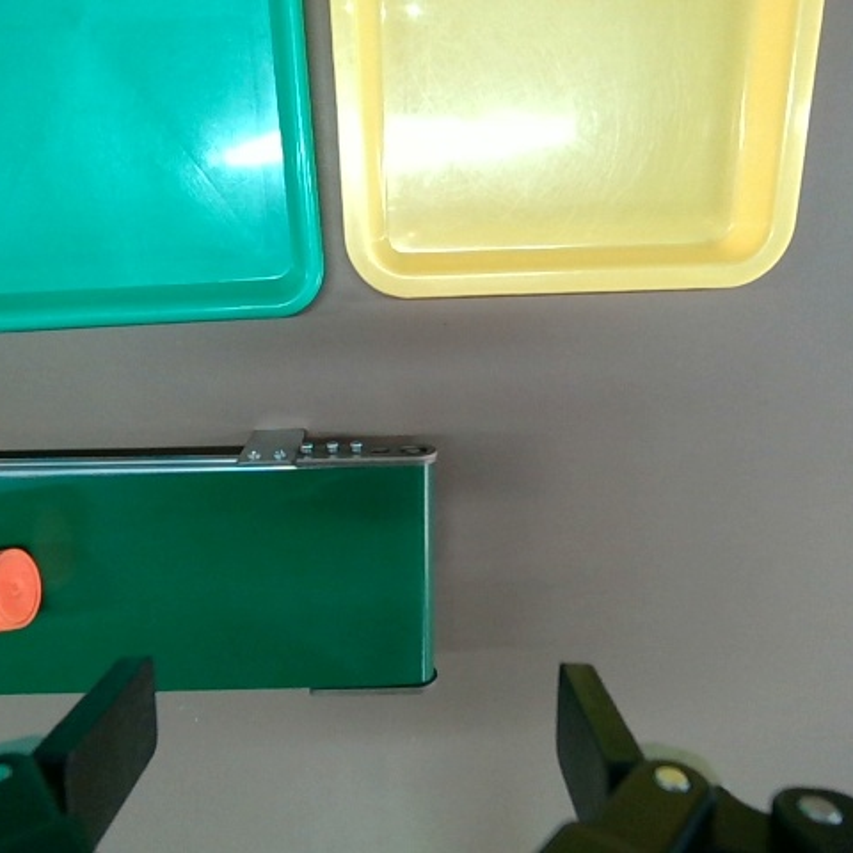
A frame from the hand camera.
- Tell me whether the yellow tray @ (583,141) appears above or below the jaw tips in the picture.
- above
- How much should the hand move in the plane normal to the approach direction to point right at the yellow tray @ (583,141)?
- right: 120 mm; up: 203 mm
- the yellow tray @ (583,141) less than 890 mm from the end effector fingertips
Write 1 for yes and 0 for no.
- 1
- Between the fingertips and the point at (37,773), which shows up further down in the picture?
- the point at (37,773)
